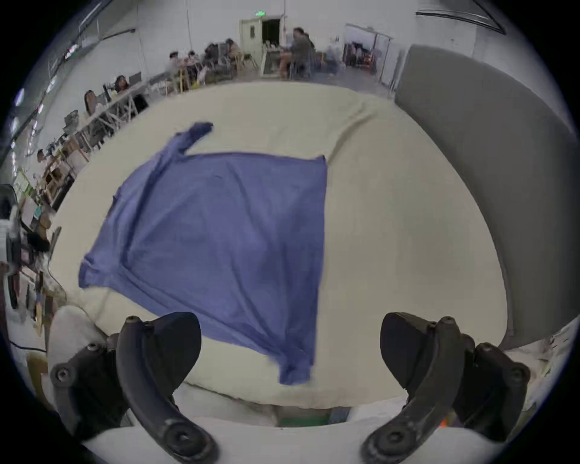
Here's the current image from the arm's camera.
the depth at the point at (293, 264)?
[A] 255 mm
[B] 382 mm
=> [A]
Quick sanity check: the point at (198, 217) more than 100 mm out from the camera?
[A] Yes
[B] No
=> [A]
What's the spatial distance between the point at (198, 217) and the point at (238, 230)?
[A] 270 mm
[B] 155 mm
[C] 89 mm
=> [C]
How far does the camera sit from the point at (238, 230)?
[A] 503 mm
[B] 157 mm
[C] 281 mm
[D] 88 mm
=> [C]
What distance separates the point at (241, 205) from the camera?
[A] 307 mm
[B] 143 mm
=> [A]
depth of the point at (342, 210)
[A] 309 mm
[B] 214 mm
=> [A]
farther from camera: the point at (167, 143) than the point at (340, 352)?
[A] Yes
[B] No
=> [A]
